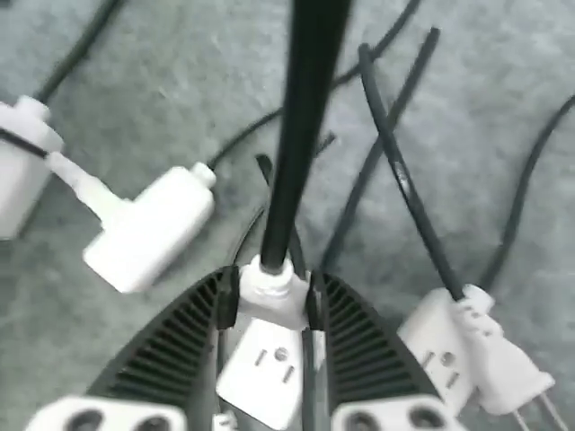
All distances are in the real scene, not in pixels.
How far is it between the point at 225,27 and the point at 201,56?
19 mm

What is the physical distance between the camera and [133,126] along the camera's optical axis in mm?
184

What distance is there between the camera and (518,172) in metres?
0.190

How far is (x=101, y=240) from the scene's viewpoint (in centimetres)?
14.6

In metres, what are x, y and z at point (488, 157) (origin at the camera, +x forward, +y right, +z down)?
(0.190, 0.090, -0.027)

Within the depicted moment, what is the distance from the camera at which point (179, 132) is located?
0.605 ft

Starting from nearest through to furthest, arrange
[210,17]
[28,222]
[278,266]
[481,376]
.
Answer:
[278,266], [481,376], [28,222], [210,17]

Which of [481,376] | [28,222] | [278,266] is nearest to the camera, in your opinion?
[278,266]

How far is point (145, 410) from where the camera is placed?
0.071m

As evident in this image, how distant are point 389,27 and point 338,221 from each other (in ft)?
0.331

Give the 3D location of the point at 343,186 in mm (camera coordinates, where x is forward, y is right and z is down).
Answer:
(184, 22, -14)

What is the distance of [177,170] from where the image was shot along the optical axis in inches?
6.29

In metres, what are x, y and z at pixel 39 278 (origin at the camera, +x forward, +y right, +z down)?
(0.171, -0.108, 0.027)

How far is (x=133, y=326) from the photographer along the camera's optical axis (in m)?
0.170

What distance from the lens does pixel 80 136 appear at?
183 mm

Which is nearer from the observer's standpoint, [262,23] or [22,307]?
[22,307]

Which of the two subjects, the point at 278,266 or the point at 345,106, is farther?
the point at 345,106

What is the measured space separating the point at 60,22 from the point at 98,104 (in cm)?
4.6

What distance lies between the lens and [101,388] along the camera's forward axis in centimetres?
7.5

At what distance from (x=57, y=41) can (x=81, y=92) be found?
29mm

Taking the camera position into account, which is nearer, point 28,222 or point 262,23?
point 28,222

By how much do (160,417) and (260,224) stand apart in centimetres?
11.3

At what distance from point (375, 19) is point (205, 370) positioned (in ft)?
0.598
